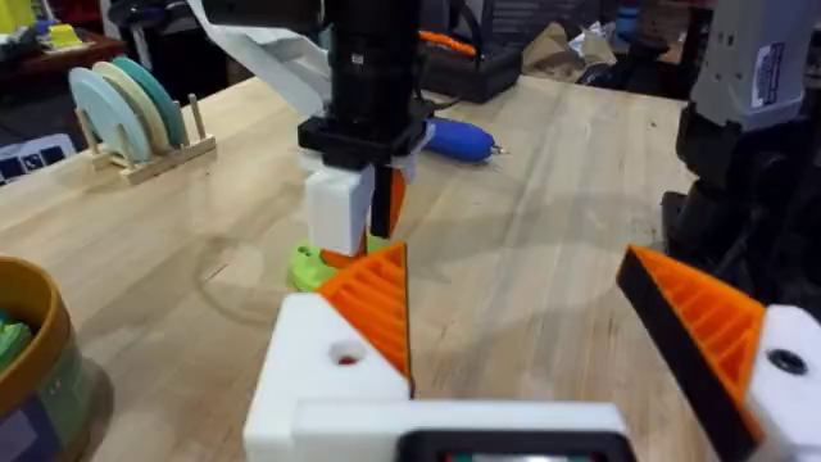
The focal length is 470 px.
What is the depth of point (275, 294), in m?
0.404
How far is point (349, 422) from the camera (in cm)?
10.1
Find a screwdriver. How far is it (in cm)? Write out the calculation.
Location: (459, 141)
Edge pixels: (461, 161), (469, 123)
Span in the image = √((469 - 461)² + (161 - 123)²) = 39 px
Physical span ≈ 4.9 cm
Depth = focal length · physical span / span in the image = 470 · 4.9 / 39 = 59.1 cm
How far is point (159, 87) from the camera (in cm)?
53.5
